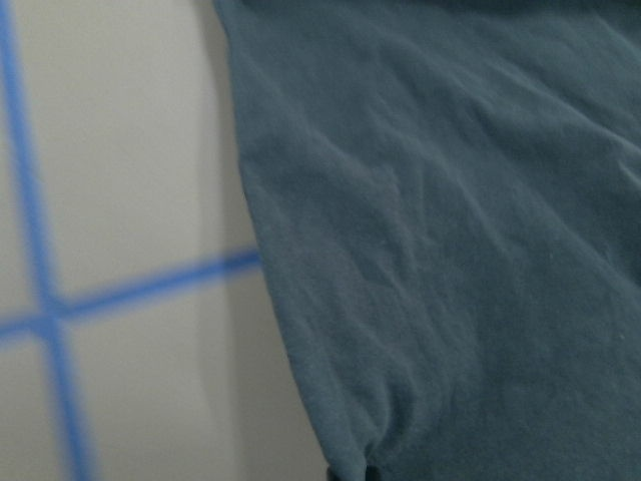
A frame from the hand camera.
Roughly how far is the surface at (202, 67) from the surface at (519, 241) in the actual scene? 7.5in.
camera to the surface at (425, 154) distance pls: 9.4in.
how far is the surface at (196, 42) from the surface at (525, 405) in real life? 9.9in.
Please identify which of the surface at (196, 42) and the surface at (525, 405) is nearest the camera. The surface at (525, 405).
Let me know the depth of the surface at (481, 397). 7.9in.
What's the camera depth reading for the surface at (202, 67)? 10.1in.
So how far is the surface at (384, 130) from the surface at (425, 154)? 1.0in.
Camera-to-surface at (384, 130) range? 9.5in.
